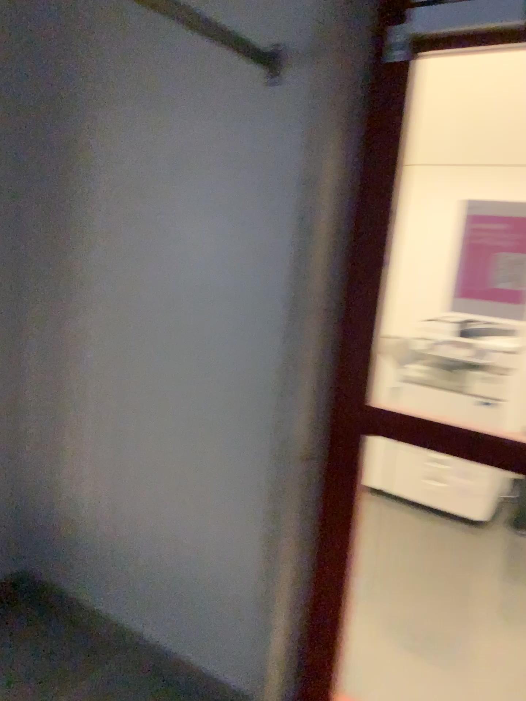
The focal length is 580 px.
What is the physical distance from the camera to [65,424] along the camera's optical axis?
2197 millimetres

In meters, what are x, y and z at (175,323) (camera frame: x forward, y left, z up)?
(1.87, 0.28, 0.06)

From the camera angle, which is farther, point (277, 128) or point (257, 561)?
point (257, 561)

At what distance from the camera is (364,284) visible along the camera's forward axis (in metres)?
1.63

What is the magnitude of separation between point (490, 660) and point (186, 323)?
1797 mm

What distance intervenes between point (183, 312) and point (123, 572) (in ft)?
3.30

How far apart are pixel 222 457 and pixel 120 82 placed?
125cm

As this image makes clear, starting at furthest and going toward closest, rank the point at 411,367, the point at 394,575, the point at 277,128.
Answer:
the point at 411,367 > the point at 394,575 > the point at 277,128

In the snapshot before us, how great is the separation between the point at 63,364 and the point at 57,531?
2.22 ft

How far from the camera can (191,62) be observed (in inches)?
68.2

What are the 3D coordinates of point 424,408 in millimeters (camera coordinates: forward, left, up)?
(3420, -958, -384)

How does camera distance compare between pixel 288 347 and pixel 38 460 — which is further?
pixel 38 460

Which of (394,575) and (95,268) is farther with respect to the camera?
(394,575)

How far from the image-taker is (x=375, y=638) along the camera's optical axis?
235 cm

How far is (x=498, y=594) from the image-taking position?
2.76 m

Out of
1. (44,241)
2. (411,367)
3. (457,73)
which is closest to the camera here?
(44,241)

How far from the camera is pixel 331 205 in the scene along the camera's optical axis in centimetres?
164

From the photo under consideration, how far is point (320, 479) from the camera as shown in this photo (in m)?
1.76

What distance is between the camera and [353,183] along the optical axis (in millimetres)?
1632

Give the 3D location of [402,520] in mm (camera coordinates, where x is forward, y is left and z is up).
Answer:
(3424, -830, -1047)

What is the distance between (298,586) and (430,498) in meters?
1.87

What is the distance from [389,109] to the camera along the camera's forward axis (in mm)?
1580

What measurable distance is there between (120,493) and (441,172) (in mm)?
3096
